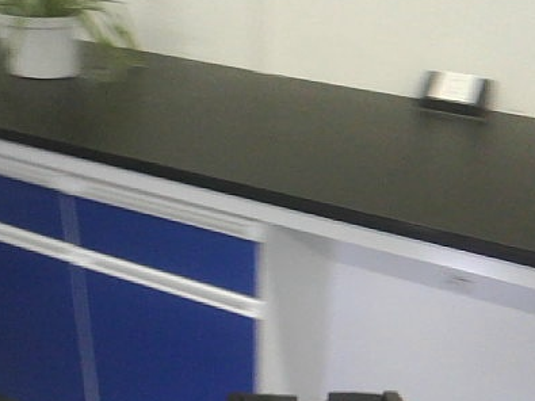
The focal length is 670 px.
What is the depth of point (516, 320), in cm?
132.7
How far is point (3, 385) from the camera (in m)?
1.49
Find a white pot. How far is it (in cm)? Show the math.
Location: (42, 49)
Edges: (39, 18), (39, 77)
Size in pixels = 77 − 18 = 59 px
Actual size ≈ 12.4 cm
Depth = focal length × actual size ÷ size in pixels = 670 × 12.4 ÷ 59 = 140.8 cm
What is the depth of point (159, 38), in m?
1.73
